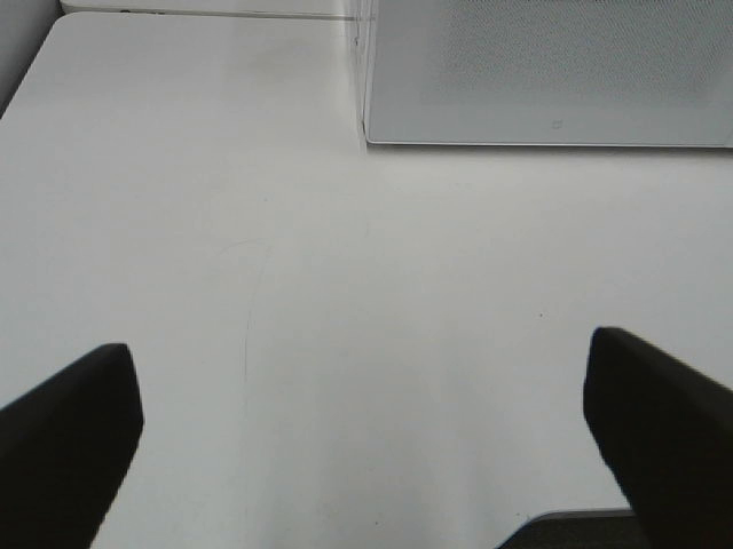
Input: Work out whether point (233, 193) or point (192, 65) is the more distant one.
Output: Point (192, 65).
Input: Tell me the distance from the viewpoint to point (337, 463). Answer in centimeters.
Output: 34.9 centimetres.
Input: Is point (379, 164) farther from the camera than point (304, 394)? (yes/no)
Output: Yes.
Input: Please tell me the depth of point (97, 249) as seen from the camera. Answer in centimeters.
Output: 44.7 centimetres.
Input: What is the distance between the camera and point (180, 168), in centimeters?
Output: 51.4 centimetres.
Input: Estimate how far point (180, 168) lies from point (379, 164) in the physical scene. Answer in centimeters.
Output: 18.2 centimetres.
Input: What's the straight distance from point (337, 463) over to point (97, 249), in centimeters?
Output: 25.3 centimetres.
